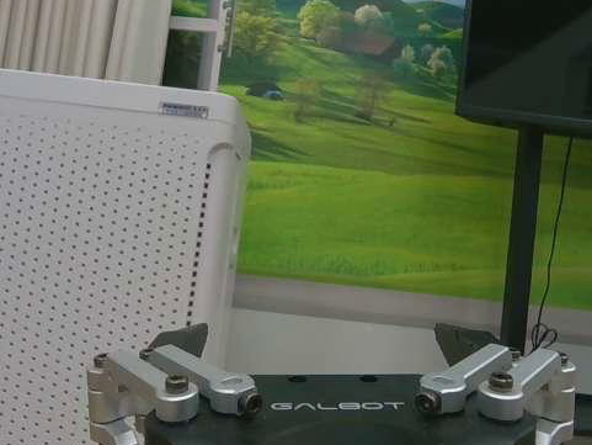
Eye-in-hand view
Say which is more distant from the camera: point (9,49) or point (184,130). point (9,49)
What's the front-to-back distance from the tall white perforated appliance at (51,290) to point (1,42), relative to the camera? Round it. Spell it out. thirty-eight centimetres
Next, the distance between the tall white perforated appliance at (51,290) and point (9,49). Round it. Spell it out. sixty-eight centimetres
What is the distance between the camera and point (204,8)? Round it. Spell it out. one hundred twenty-one centimetres
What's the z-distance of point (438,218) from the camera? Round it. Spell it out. one hundred eighteen centimetres
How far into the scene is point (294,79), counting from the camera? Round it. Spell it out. one hundred twenty centimetres
